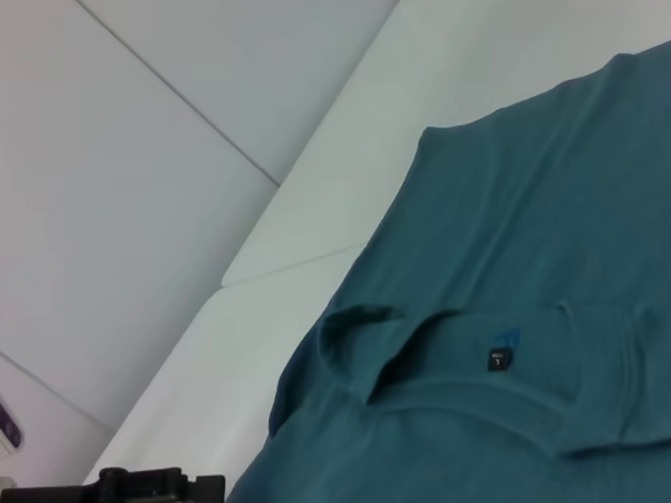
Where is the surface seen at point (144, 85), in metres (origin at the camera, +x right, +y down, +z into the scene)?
(-0.246, -0.214, 1.037)

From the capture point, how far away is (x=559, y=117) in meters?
0.630

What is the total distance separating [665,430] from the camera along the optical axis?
1.144ft

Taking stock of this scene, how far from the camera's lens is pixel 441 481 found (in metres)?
0.418

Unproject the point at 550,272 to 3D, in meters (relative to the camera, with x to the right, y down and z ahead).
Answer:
(0.127, 0.012, 0.480)

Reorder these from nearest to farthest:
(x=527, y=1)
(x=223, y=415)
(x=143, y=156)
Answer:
(x=223, y=415), (x=527, y=1), (x=143, y=156)

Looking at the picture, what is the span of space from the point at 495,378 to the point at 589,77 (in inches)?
12.14

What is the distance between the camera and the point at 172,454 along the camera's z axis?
2.509ft

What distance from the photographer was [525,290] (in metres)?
0.485

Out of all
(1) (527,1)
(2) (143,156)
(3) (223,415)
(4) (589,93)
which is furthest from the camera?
(2) (143,156)

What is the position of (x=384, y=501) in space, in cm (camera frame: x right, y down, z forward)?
(2.7, 14.1, 46.1)

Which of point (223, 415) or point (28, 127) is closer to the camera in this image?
point (223, 415)

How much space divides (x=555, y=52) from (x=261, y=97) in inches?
19.52

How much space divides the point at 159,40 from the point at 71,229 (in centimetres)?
27.6

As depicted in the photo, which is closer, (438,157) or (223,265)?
(438,157)

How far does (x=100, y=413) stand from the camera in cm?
96.9

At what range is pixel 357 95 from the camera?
3.689 ft

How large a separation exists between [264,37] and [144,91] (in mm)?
201

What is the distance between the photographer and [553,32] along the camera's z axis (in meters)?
0.767

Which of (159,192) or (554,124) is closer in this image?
(554,124)

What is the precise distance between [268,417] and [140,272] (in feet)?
1.342

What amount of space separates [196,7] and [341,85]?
0.242 meters

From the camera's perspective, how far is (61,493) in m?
0.506
